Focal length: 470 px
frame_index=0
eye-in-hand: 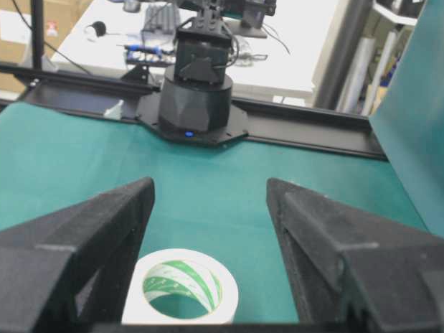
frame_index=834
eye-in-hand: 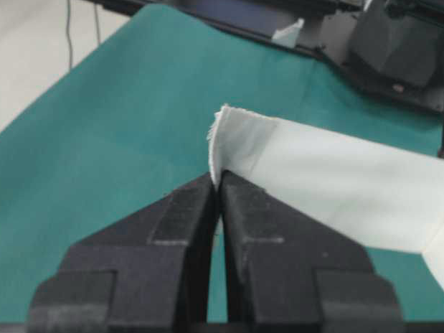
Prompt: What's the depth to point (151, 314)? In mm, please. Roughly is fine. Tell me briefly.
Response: Looks like 65 mm.

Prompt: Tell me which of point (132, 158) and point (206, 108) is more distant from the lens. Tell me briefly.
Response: I think point (206, 108).

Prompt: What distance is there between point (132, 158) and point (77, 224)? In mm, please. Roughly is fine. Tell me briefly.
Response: It comes to 80 mm.

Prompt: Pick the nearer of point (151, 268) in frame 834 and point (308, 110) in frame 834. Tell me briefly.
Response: Point (151, 268) in frame 834 sits closer.

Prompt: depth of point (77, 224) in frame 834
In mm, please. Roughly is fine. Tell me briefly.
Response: 341 mm or so.

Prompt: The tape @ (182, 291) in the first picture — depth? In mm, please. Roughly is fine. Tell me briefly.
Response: Depth: 507 mm.

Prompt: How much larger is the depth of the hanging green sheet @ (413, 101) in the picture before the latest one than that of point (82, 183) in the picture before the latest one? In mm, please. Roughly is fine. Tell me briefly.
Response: Roughly 214 mm farther from the camera.

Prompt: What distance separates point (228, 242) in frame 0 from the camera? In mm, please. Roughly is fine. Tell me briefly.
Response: The camera is 600 mm from point (228, 242) in frame 0.

